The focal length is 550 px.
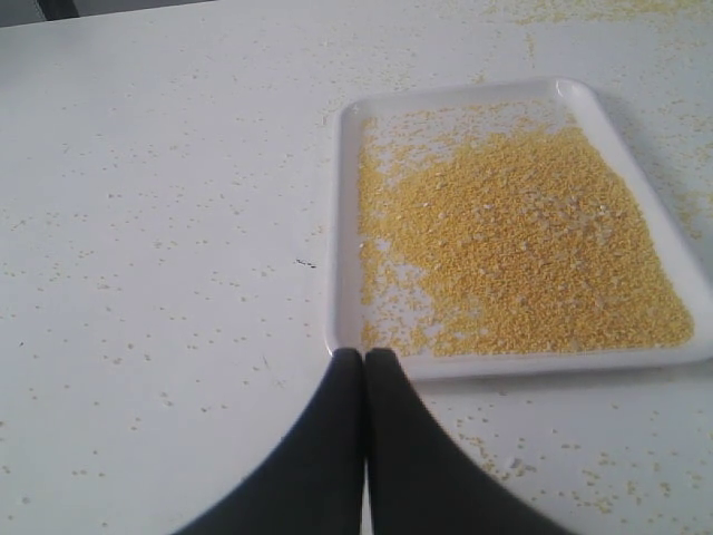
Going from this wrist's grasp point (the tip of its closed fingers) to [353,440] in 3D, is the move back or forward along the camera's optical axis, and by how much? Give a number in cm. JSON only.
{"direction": "back", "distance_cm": 3.8}

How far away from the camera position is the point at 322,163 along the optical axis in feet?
1.318

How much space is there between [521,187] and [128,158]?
0.295 m

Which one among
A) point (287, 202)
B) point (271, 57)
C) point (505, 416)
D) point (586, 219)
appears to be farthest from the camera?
point (271, 57)

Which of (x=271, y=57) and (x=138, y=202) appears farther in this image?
(x=271, y=57)

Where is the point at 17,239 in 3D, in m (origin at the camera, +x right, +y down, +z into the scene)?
(-0.226, -0.003, 0.371)

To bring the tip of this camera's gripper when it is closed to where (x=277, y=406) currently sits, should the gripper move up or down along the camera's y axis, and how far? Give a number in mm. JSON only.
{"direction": "down", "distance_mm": 46}

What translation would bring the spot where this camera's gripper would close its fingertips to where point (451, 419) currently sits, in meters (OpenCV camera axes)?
(0.042, 0.048, 0.130)

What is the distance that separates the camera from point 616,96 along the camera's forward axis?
0.422m

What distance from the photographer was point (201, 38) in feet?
1.912

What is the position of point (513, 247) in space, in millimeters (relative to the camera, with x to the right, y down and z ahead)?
(90, 3, 314)

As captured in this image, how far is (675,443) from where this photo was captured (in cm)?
23.3

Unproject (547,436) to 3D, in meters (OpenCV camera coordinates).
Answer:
(0.084, 0.084, 0.240)

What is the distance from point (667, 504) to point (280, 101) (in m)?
0.388

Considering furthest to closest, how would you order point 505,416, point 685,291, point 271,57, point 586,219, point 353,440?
point 271,57, point 586,219, point 685,291, point 505,416, point 353,440

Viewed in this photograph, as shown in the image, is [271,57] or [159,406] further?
[271,57]

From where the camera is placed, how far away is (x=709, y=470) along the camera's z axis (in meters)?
0.223

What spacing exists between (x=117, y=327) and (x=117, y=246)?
69 millimetres

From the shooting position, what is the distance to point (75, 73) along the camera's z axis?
1.812ft

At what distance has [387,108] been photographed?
436 millimetres

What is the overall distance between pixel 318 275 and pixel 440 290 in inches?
2.83

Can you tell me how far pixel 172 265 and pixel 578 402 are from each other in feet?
0.782

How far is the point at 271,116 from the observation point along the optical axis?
456 millimetres

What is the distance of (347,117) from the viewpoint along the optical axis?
42.9 centimetres

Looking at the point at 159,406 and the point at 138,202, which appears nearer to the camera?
the point at 159,406

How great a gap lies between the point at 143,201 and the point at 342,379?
0.329 m

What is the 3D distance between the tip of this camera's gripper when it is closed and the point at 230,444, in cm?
15.6
